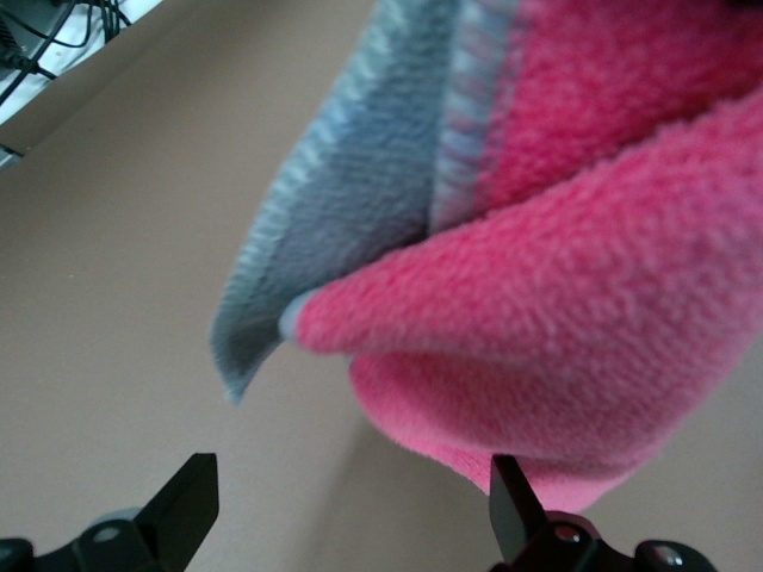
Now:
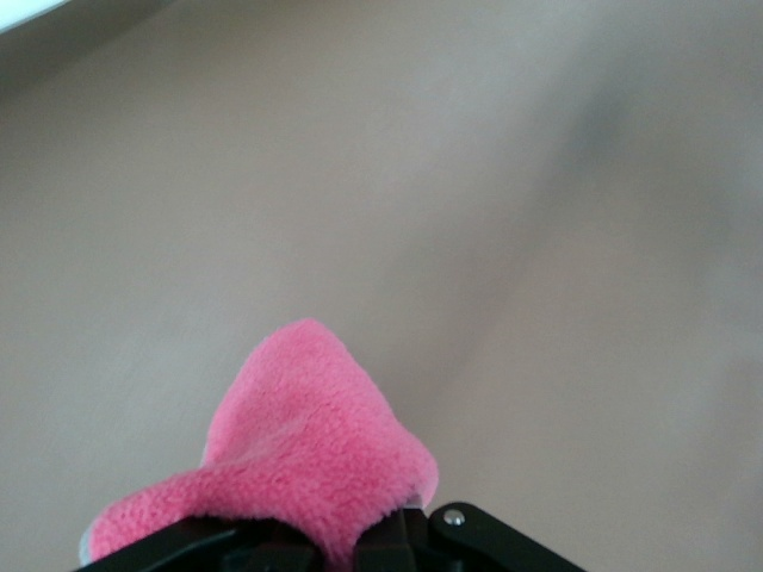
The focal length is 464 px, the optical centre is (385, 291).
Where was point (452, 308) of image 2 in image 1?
[345, 551]
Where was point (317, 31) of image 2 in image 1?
[107, 234]
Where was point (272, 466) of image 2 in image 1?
moved
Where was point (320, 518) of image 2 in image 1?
on the gripper
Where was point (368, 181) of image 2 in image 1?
[199, 411]
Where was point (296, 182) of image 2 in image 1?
[97, 453]
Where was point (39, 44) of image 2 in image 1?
out of view
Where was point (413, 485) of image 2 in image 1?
moved
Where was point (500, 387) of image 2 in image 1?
out of view
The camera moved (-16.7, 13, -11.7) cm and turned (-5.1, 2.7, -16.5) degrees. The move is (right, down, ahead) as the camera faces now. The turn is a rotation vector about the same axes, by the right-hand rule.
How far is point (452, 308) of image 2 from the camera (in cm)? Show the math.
Same point in image 1: (345, 551)
Lens distortion: small
With the camera's turn undone = (345, 551) rotated by (5.1, -2.7, 16.5) degrees = (261, 478)
Parallax in x = 261 - 452 = -191 px
Pixels from centre = 261 - 385 = -124 px
Depth = (focal length * move right - pixels from centre * move ahead) / parallax = (464 * (-16.7) - (-124) * (-11.7)) / (-191) = (-7748.8 - 1450.8) / (-191) = -9199.6 / (-191) = 48.2 cm
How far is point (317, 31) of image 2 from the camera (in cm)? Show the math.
Same point in image 1: (107, 234)
Lens distortion: small
With the camera's turn undone = (107, 234) rotated by (5.1, -2.7, 16.5) degrees = (105, 105)
Parallax in x = 105 - 317 = -212 px
Pixels from centre = 105 - 385 = -280 px
Depth = (focal length * move right - pixels from centre * move ahead) / parallax = (464 * (-16.7) - (-280) * (-11.7)) / (-212) = (-7748.8 - 3276) / (-212) = -11024.8 / (-212) = 52.0 cm
